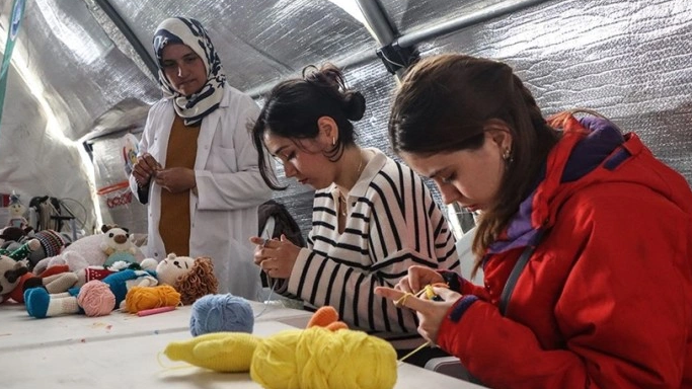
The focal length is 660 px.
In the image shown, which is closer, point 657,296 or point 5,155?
point 657,296

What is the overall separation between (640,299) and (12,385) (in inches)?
29.6

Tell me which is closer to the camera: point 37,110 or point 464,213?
point 464,213

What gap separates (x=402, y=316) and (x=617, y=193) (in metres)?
0.60

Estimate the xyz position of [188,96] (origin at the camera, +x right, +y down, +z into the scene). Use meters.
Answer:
(-0.49, -0.31, 2.06)

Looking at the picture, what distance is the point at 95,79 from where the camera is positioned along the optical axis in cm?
399

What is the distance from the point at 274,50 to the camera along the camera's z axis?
2572 millimetres

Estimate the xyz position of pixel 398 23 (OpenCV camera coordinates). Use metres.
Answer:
(0.16, -0.51, 1.98)

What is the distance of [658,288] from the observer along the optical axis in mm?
725

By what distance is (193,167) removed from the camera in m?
2.02

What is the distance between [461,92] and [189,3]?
228 centimetres

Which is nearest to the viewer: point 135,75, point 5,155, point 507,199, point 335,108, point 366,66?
point 507,199

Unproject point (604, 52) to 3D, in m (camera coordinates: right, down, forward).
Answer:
(0.56, -0.31, 1.44)

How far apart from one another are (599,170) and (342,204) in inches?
29.1

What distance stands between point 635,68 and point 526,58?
295 mm

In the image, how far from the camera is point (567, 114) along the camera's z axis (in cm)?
95

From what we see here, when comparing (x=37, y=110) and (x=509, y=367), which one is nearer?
(x=509, y=367)

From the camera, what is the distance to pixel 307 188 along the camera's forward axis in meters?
2.70

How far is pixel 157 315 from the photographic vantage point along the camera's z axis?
140 centimetres

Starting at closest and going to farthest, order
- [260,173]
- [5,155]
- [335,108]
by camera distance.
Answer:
[335,108], [260,173], [5,155]

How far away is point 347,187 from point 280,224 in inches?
46.3

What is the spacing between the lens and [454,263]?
1.40 meters

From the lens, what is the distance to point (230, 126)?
2.04 m
